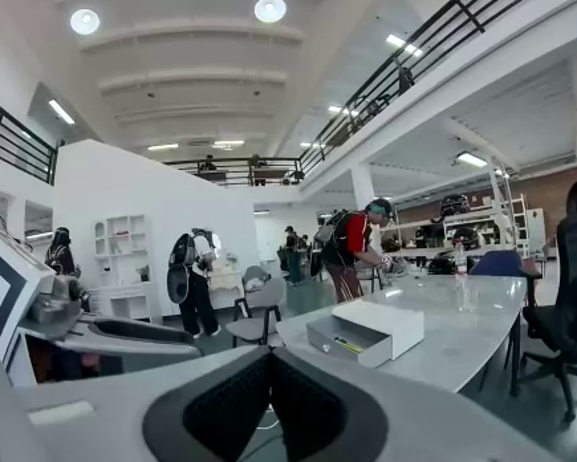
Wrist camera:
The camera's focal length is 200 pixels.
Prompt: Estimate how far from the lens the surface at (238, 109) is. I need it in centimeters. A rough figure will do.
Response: 602

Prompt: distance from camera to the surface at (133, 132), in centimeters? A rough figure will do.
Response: 541

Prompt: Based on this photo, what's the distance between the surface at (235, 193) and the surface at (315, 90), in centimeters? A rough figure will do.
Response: 325

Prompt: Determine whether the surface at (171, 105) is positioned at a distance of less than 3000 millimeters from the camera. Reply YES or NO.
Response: NO.

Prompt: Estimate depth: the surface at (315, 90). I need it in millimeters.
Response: 4399

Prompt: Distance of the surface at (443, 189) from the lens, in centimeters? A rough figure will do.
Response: 242

